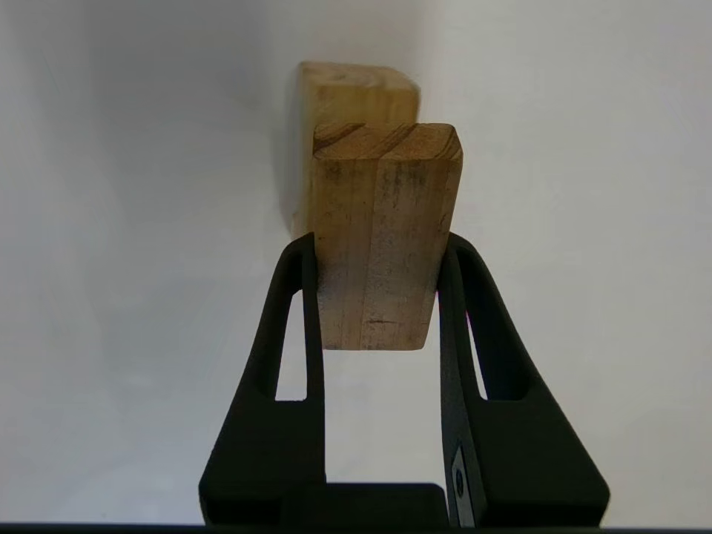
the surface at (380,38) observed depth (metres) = 0.154
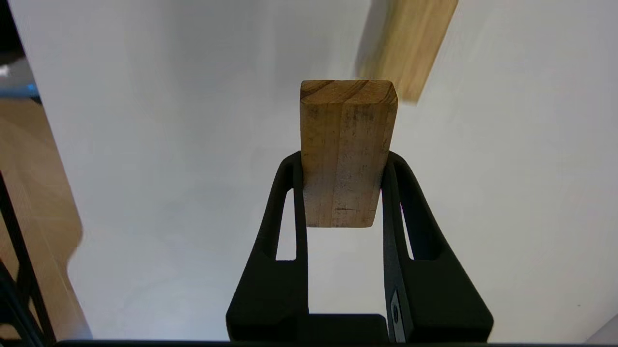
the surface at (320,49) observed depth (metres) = 0.223
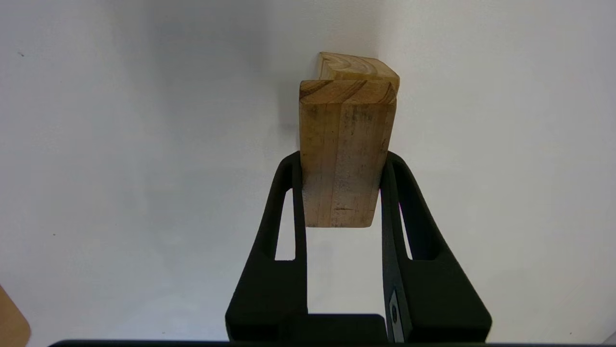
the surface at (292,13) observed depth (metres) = 0.145
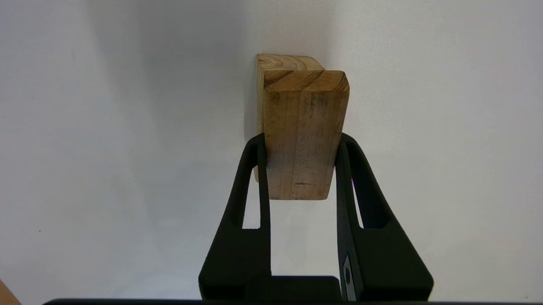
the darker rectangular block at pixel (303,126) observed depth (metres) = 0.106
